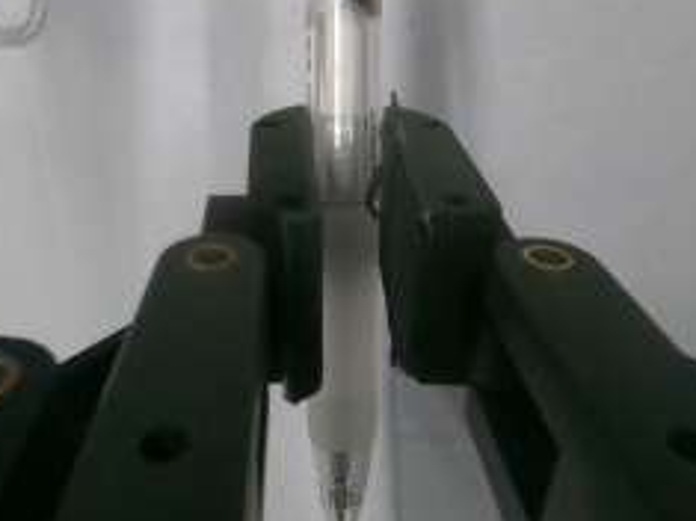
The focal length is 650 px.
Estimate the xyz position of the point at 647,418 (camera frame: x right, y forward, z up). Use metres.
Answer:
(0.027, 0.061, -0.014)

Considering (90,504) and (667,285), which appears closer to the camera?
(90,504)

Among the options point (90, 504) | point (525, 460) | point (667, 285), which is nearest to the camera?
point (90, 504)

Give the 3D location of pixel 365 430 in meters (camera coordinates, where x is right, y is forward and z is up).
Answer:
(0.003, 0.102, -0.026)

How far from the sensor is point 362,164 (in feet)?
0.315

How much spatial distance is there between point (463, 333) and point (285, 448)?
0.238ft

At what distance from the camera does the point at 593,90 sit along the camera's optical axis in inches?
5.67

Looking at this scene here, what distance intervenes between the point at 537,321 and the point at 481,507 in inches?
3.31

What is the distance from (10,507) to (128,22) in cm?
13.4

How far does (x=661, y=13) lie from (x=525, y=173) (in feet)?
0.151

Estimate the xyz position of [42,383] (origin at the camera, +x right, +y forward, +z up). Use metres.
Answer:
(-0.031, 0.063, -0.012)

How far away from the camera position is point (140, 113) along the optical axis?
15.5 cm

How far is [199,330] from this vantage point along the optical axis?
6.8 cm

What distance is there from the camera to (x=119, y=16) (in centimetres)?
15.7

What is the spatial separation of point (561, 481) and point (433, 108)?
0.099 meters

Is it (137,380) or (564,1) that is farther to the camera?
(564,1)

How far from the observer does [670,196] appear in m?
0.141

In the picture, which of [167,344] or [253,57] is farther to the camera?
[253,57]

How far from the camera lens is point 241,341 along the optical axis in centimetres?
6.7

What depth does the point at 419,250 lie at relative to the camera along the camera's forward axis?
8.5 centimetres

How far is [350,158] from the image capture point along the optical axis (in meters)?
0.095

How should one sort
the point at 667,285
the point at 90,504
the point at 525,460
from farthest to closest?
the point at 667,285, the point at 525,460, the point at 90,504

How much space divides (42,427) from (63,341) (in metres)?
0.102
